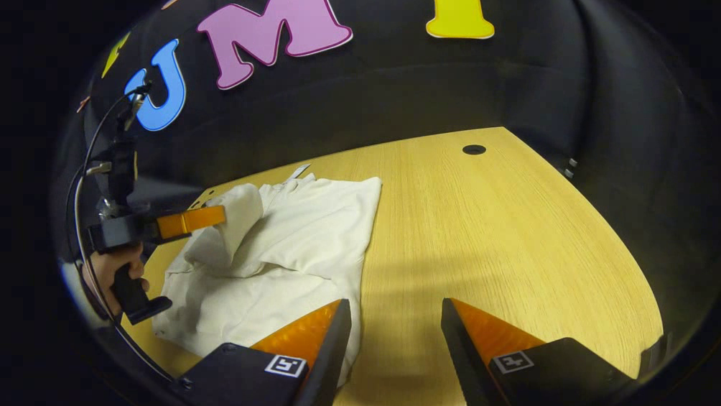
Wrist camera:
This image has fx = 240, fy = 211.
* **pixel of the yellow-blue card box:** no yellow-blue card box visible
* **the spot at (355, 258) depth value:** 11.7 in
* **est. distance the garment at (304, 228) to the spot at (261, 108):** 15.7 in
